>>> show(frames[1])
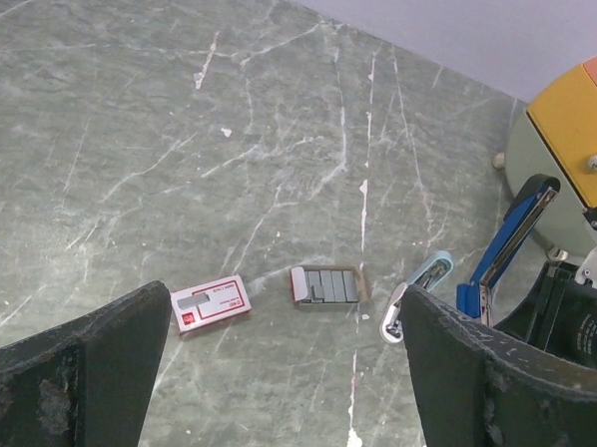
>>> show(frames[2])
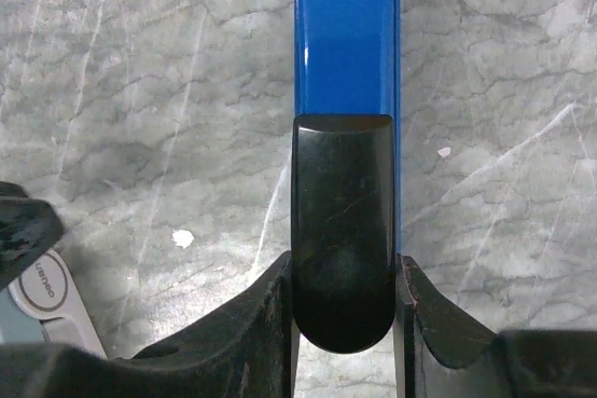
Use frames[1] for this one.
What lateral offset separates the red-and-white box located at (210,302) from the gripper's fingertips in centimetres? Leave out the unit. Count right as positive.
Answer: -7.9
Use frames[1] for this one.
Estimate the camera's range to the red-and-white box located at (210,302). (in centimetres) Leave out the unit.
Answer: 39.4
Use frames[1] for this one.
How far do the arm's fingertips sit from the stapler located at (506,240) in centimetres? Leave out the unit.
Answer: 40.5
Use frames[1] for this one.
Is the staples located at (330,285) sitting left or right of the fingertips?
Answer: right
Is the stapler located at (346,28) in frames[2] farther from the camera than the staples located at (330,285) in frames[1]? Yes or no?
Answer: No.
